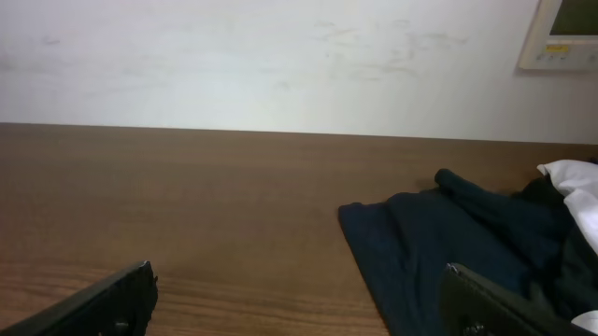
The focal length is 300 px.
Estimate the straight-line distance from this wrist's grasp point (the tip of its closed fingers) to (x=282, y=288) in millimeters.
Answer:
223

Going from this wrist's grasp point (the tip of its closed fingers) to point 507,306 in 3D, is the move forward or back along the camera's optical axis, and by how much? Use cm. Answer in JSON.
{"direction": "back", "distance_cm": 2.9}

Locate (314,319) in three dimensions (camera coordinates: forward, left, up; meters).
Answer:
(0.270, -0.016, -0.137)

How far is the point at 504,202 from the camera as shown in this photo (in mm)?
363

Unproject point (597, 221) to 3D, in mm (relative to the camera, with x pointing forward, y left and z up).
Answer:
(285, -285, -52)

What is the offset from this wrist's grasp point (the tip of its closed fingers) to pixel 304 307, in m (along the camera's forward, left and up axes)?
(0.186, -0.008, -0.096)

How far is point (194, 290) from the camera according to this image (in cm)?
29.7

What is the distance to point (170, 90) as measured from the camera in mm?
617

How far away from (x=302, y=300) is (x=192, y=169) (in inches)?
12.10

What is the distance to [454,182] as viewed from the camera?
40.3 centimetres

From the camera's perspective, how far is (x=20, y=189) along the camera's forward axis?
451mm

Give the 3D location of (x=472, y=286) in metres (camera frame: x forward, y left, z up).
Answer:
(0.078, -0.046, -0.031)

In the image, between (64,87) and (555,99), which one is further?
(64,87)

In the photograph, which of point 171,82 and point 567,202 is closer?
point 567,202

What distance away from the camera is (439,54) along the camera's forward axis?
1.793 ft

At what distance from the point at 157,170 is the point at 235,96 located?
21.6 centimetres

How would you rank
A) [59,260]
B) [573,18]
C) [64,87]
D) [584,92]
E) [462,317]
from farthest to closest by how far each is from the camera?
1. [64,87]
2. [584,92]
3. [573,18]
4. [59,260]
5. [462,317]

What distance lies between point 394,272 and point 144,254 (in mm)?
274

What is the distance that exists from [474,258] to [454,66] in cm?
38.3

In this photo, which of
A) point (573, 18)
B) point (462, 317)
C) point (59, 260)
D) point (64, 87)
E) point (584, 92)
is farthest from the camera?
point (64, 87)

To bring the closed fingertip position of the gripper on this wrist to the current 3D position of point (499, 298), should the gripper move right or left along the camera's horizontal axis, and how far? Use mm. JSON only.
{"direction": "right", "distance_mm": 47}

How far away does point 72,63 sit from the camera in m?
0.606

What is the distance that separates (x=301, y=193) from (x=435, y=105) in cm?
34.3

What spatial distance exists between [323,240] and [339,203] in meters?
0.080

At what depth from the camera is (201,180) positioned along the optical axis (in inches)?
18.76

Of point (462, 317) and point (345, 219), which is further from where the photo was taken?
point (345, 219)

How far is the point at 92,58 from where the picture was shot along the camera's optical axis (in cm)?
59.7
